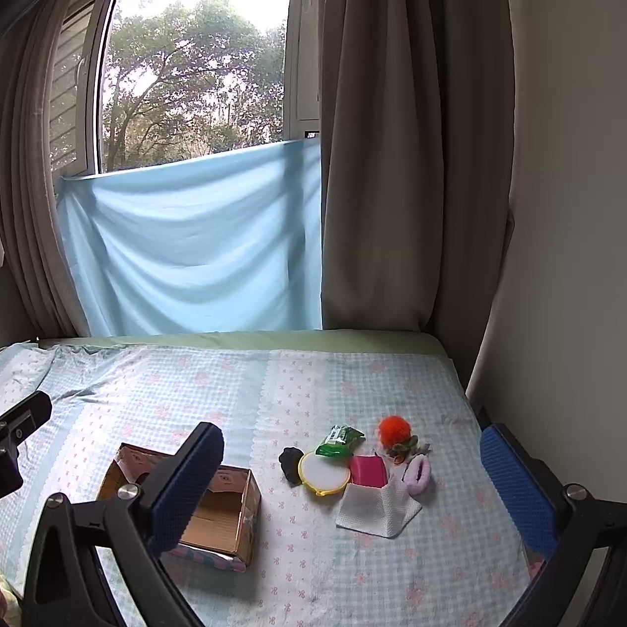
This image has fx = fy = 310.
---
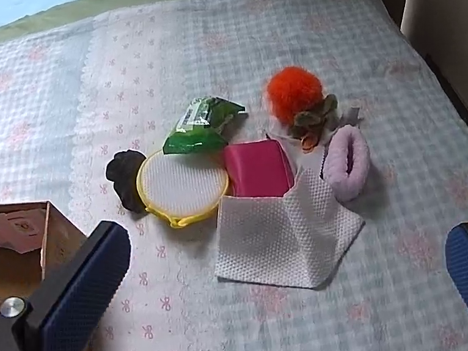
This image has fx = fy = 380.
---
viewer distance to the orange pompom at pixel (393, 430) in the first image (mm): 634
